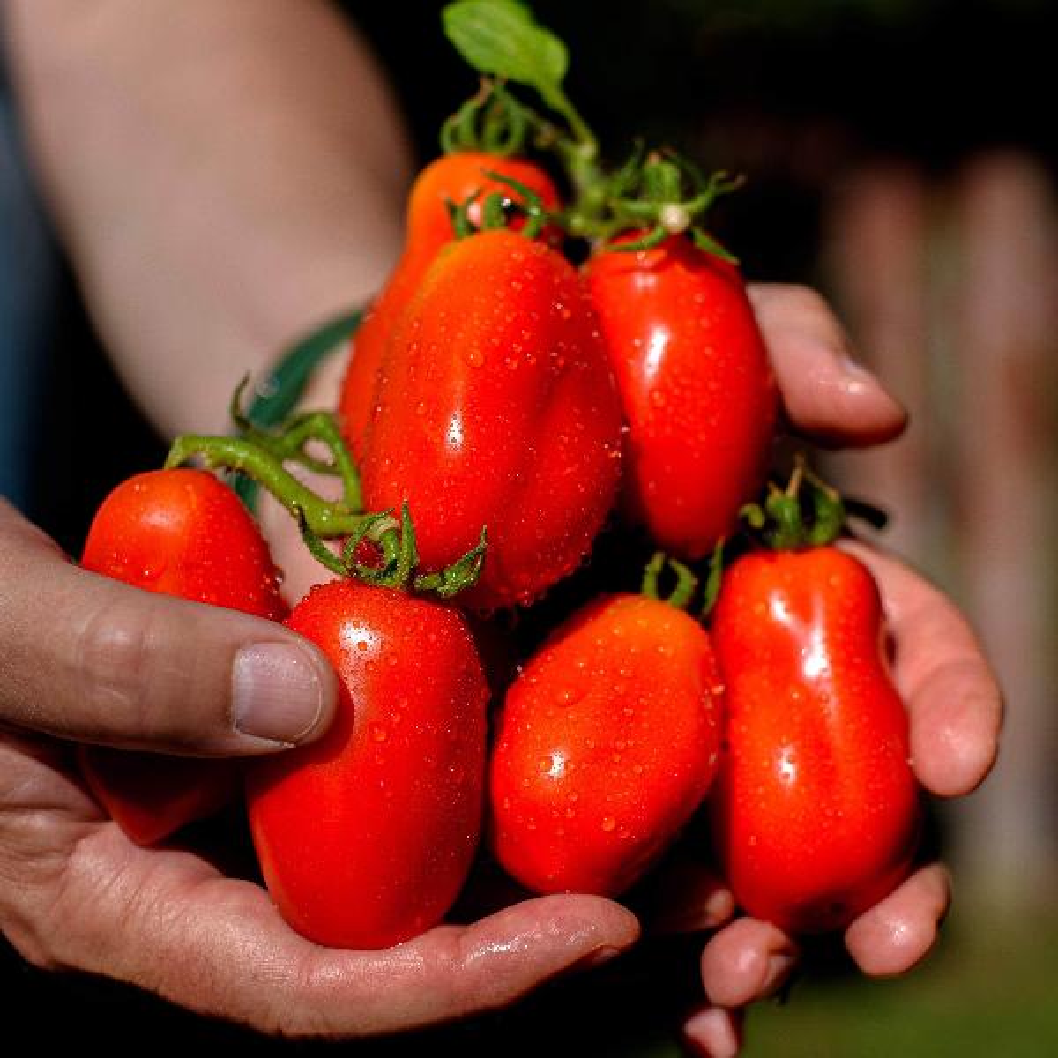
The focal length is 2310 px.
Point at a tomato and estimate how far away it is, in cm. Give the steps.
Pixel: (810, 741)
Edge pixels: (796, 551), (824, 928)
Apparent size = √((824 − 796)² + (928 − 551)²) = 378 px
Actual size ≈ 6.5 cm
Depth = focal length × actual size ÷ apparent size = 2310 × 6.5 ÷ 378 = 39.7 cm
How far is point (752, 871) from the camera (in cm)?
39.5
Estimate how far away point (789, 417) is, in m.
0.441
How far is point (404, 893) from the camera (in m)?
0.360
